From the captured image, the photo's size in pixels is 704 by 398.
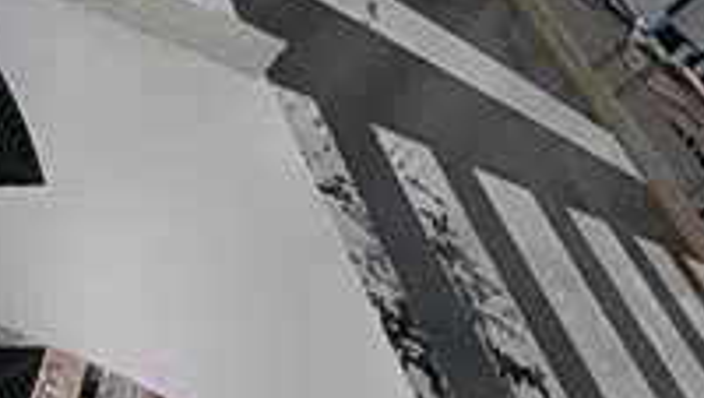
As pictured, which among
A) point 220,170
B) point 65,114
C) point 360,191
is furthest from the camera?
point 360,191

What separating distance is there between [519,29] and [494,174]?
3.43 metres

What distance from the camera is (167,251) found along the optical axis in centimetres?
53.1

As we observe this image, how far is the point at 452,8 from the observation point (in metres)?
5.48

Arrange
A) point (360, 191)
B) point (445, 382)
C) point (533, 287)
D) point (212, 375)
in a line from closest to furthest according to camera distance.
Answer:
point (212, 375)
point (445, 382)
point (360, 191)
point (533, 287)

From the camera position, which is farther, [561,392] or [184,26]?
[561,392]

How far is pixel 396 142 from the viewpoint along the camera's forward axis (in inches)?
124.00

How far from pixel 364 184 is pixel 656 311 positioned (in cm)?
235.7

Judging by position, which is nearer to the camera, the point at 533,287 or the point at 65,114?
the point at 65,114

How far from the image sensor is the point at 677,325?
438.0 cm

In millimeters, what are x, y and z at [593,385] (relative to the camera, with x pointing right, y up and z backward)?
(916, -721, -2978)

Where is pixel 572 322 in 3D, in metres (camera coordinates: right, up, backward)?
(0.909, -0.521, -3.259)

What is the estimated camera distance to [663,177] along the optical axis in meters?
6.52

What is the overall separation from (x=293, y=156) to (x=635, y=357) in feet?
10.46

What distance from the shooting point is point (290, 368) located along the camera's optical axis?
542 mm

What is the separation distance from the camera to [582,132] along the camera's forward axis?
593.1 cm

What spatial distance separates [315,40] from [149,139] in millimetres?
2733

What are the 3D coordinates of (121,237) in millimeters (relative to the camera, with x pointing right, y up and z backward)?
(-157, -26, -507)

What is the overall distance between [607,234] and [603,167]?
1.26 m

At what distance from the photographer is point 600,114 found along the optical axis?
689.8 cm

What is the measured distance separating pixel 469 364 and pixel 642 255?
9.259ft

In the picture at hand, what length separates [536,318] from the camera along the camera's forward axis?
3010 mm

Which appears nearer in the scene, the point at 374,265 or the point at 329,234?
the point at 329,234
